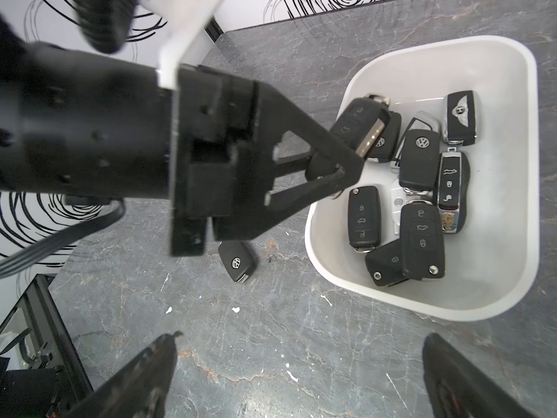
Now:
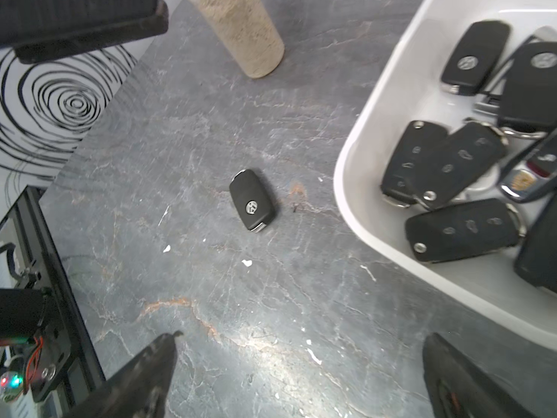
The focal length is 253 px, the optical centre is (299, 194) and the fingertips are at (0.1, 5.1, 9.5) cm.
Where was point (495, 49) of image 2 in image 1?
[394, 129]
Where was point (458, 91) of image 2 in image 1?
[379, 161]
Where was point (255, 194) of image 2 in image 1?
[238, 251]
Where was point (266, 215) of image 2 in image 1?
[248, 268]
